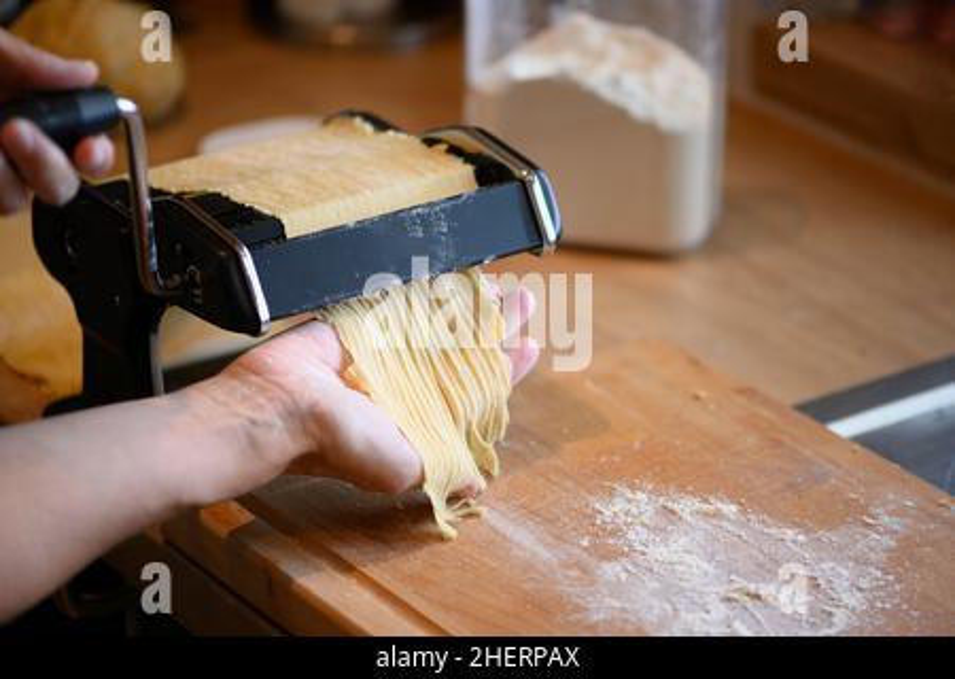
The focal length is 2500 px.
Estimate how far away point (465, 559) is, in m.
1.165
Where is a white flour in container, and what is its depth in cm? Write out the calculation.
Location: (610, 130)
Edge pixels: (525, 43), (709, 228)
Span in the image = sqrt((709 - 525)**2 + (228 - 43)**2) = 261 px
Physical span ~ 16.0 cm
Distance from the camera = focal length * physical span / span in the image = 2500 * 16.0 / 261 = 153.3 cm
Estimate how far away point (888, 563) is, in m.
1.168
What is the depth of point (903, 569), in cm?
116.3
